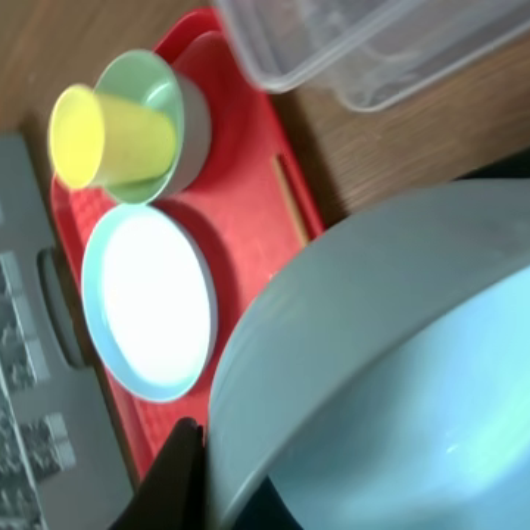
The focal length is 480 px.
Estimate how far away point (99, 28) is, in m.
0.472
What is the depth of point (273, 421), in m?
0.064
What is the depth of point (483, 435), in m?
0.127
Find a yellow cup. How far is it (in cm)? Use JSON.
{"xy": [111, 137], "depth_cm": 34.3}
